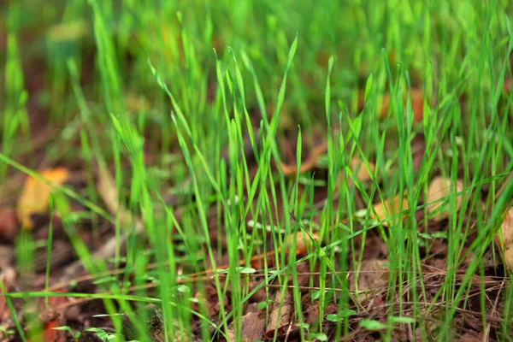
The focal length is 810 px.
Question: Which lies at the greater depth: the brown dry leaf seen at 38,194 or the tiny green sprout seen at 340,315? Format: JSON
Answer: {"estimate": "brown dry leaf"}

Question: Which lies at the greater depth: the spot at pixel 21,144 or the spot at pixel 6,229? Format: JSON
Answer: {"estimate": "spot at pixel 21,144"}

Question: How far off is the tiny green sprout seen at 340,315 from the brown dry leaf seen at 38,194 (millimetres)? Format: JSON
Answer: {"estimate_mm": 231}

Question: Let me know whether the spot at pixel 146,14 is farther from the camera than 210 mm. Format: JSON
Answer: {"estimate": true}

